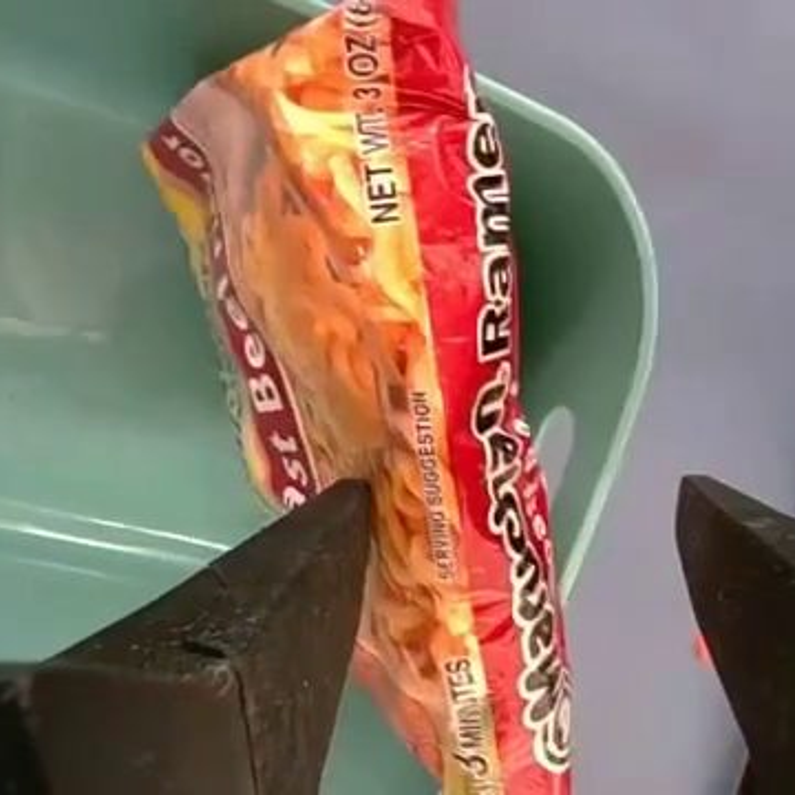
Query: Which way should the end effector shift to line up with the red Maruchan packet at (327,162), left or right?
a. right
b. left
Result: b
Query: Vertically, in the tool's frame, how far is it from the tool tip's line to the red Maruchan packet?
a. 5 cm down
b. 5 cm up
Result: b
